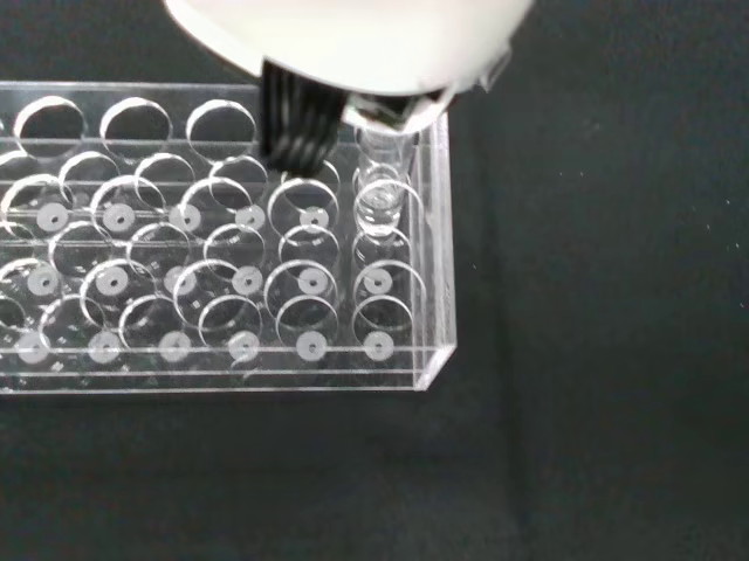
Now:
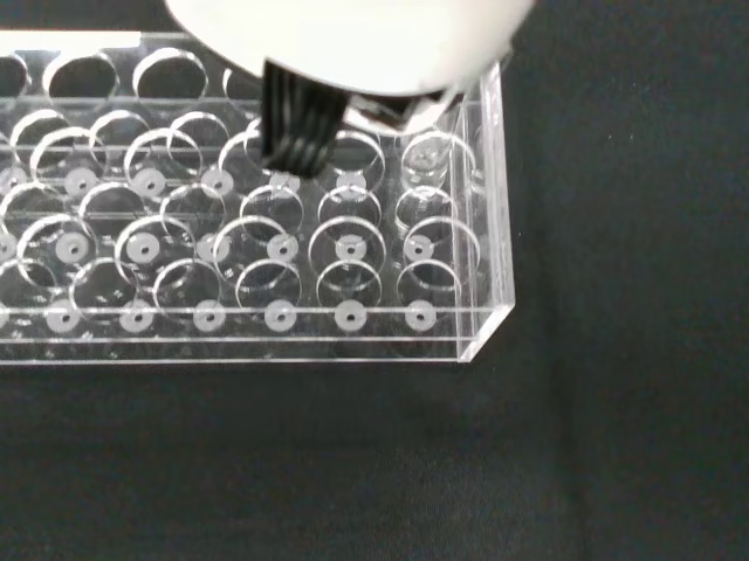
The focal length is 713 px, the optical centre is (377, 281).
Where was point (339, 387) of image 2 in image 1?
[301, 414]
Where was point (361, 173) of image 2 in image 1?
[322, 211]
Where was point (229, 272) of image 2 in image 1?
[196, 304]
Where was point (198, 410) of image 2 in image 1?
[165, 438]
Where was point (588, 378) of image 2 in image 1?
[537, 404]
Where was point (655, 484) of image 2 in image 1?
[599, 506]
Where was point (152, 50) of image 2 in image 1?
[119, 100]
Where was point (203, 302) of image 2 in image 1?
[168, 334]
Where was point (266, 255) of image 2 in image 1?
[231, 287]
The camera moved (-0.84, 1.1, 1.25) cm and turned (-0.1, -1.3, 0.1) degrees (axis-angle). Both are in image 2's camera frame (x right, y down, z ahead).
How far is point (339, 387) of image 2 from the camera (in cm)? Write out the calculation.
Match in image 1: (301, 414)
Lens distortion: small
With the camera's turn undone = (301, 414) rotated by (0.1, 1.3, -0.1) degrees = (318, 413)
Parallax in y = 413 - 387 = 26 px
Pixels from centre = 413 - 281 = 132 px
Depth = (focal length * move down - pixels from centre * move ahead) / parallax = (713 * 1.1 - 132 * 1.25) / 26 = (784.3 - 165) / 26 = 619.3 / 26 = 23.8 cm
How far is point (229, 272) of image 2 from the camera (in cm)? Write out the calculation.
Match in image 1: (196, 304)
Lens distortion: small
With the camera's turn undone = (196, 304) rotated by (0.1, 1.3, -0.1) degrees = (213, 303)
Parallax in y = 303 - 272 = 31 px
Pixels from centre = 303 - 281 = 22 px
Depth = (focal length * move down - pixels from centre * move ahead) / parallax = (713 * 1.1 - 22 * 1.25) / 31 = (784.3 - 27.5) / 31 = 756.8 / 31 = 24.4 cm
